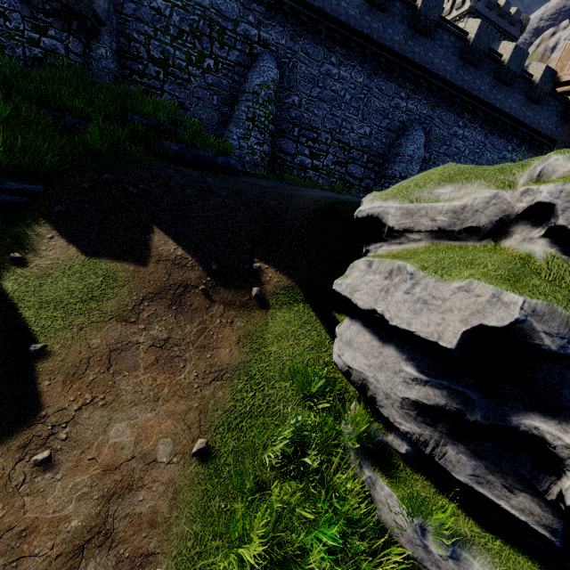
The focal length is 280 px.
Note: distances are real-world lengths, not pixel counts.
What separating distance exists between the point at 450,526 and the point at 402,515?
670mm

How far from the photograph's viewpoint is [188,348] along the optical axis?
5930 mm

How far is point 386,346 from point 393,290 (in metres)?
1.02

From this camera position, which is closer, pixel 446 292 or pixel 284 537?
pixel 446 292

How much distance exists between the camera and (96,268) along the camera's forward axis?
6.40 metres

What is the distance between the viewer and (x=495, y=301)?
296 centimetres

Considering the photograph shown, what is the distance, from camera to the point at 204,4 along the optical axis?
46.3 feet

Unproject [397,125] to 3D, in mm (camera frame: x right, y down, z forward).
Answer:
(7357, -10439, 18609)

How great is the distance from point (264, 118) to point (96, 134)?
29.4 ft

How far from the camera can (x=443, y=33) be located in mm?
16703

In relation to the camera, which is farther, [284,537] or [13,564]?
[284,537]

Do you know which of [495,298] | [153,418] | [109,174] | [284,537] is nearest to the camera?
[495,298]

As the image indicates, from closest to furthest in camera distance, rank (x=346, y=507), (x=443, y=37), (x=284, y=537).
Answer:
(x=284, y=537), (x=346, y=507), (x=443, y=37)

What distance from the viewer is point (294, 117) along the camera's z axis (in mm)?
16984

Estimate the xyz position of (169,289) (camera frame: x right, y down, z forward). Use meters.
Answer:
(-2.73, 0.12, 6.76)

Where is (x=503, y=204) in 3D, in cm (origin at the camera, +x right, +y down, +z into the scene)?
(293, -108, 382)

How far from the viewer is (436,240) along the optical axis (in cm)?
437

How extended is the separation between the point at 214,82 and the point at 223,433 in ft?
56.8

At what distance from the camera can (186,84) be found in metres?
15.1

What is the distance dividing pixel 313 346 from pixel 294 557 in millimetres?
3738

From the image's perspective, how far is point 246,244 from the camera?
845 cm

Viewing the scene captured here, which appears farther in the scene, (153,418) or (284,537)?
(153,418)

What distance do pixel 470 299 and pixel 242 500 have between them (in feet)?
13.9
